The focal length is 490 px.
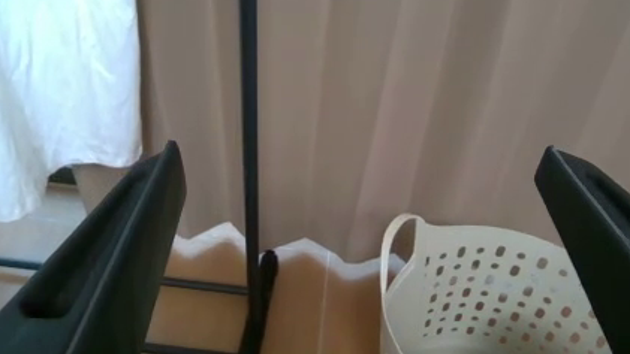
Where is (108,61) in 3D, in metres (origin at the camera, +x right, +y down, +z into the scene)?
(-0.310, -0.174, 0.738)

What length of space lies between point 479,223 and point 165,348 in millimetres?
651

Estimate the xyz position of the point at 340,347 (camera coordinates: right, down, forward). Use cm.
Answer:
(5.0, 33.0, 93.4)

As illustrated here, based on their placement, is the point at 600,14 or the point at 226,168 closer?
the point at 600,14

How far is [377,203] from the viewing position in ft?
3.20

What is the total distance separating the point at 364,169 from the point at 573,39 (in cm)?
40.6

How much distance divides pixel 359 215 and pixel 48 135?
573mm

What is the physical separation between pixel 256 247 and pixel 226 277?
304mm

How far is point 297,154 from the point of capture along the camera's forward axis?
0.95 m

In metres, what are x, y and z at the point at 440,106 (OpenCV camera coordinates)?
(0.222, -0.124, 0.850)

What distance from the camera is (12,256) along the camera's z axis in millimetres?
1072

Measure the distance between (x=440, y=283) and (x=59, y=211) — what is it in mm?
934

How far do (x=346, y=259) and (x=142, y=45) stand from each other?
23.03 inches

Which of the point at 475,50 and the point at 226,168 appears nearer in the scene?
the point at 475,50

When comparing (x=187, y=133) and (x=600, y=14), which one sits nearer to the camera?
(x=600, y=14)

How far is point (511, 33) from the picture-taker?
2.401 feet

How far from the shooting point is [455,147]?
868 millimetres

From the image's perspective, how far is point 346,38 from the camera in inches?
31.78

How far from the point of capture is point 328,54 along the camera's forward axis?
2.757 feet

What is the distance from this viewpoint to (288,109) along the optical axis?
0.88 metres

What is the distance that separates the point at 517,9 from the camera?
71.1 cm
